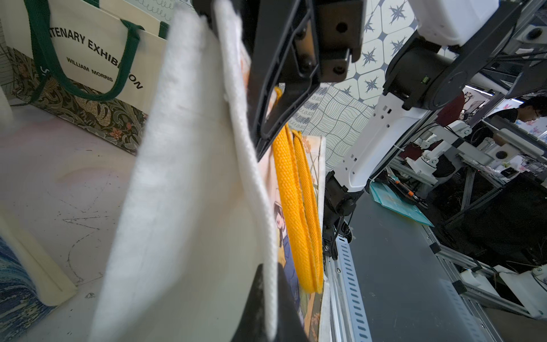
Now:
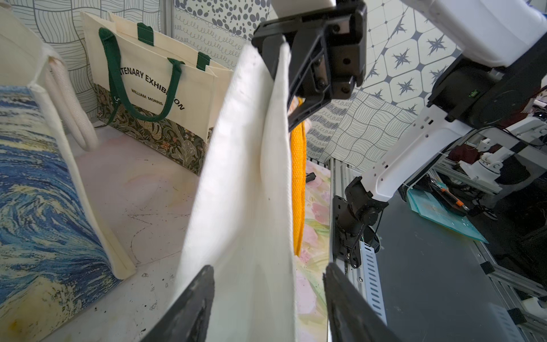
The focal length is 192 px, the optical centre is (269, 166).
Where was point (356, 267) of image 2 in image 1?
[334, 258]
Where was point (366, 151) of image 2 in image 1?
[334, 146]
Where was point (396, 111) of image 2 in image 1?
[362, 108]
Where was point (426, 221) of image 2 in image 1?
[386, 211]
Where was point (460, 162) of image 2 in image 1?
[406, 159]
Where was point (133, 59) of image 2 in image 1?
[70, 17]
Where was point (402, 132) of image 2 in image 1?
[366, 127]
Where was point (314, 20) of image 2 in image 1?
moved
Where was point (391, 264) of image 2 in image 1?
[363, 252]
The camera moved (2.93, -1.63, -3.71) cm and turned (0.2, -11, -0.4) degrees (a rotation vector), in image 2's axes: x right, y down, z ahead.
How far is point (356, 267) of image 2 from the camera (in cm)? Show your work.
Same point in image 1: (334, 258)
Lens distortion: small, but non-square pixels can throw off triangulation
Depth by eye: about 45.5 cm
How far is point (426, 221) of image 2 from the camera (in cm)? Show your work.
Same point in image 1: (386, 211)
Lens distortion: small
Corrected for the turn = (386, 211) rotated by (-0.2, 11, 0.4) degrees = (444, 220)
Parallax in x = 444 - 426 = 18 px
Pixels from centre = 444 - 269 = 175 px
Depth = (focal length * move right - pixels from centre * move ahead) / parallax = (192 * 2.93 - 175 * (-3.71)) / 18 = (562.56 - (-649.25)) / 18 = 1211.81 / 18 = 67.3 cm
